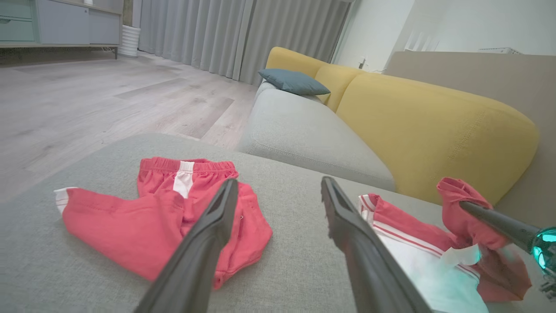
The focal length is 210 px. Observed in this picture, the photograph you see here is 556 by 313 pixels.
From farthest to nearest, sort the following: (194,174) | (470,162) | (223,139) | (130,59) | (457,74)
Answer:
(130,59)
(223,139)
(457,74)
(470,162)
(194,174)

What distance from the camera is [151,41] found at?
3.31 m

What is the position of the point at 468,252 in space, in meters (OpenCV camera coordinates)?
(0.244, 0.111, 0.261)

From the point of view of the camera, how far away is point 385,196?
48.7 centimetres

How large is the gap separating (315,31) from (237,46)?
49.37 inches

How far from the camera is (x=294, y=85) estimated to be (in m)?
1.64

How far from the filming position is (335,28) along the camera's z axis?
10.746ft

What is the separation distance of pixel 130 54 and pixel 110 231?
135.68 inches

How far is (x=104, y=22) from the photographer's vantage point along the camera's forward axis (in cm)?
208.6

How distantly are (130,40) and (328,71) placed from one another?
2.54m

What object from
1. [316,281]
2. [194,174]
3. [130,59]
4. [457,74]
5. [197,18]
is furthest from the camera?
[197,18]

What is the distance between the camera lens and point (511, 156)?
0.61 meters

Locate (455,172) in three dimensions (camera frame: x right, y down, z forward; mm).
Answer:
(546, 20, 638)

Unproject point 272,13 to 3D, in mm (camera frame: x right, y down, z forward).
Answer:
(-79, -2317, 3181)

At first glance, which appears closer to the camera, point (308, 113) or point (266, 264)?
point (266, 264)

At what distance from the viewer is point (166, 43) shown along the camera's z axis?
10.888 ft

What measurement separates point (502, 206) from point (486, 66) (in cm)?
62.7

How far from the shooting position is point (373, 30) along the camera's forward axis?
83.18 inches

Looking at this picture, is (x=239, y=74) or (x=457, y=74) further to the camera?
(x=239, y=74)

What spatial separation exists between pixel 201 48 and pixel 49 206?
3813 millimetres

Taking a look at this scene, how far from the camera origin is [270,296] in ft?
0.69

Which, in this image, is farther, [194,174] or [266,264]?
[194,174]

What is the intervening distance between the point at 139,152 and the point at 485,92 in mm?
1270
